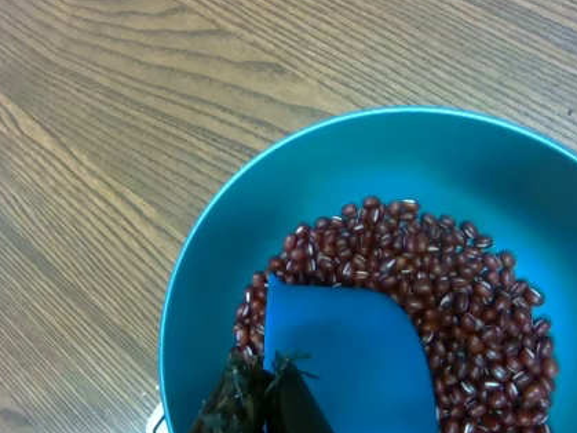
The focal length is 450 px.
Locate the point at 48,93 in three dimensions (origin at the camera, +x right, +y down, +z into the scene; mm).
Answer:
(-170, -87, 308)

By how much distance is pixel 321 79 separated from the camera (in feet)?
0.86

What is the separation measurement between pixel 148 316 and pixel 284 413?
0.732 feet

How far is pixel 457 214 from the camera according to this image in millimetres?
194

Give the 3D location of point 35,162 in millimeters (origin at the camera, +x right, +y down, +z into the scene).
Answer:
(-177, -38, 305)

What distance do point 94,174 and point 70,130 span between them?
0.124ft

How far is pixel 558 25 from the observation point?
23.6 cm

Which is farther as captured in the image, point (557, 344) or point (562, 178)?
point (557, 344)

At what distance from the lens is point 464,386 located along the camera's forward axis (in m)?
0.18

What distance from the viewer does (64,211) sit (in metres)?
0.29

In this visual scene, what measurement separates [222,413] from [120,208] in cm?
24.1

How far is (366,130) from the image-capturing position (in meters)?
0.16

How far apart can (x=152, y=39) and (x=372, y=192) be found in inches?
7.53

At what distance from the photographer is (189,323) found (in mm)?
170

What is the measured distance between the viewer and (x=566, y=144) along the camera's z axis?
0.23 m

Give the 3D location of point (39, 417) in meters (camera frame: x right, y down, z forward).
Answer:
(-0.163, 0.131, 0.283)

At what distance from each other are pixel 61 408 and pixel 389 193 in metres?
0.25

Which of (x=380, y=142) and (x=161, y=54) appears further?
(x=161, y=54)

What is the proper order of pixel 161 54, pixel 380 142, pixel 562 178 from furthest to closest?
pixel 161 54
pixel 380 142
pixel 562 178

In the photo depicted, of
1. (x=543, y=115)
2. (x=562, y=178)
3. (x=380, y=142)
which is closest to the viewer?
(x=562, y=178)

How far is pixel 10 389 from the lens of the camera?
0.29 metres

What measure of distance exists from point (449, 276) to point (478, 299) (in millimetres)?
15
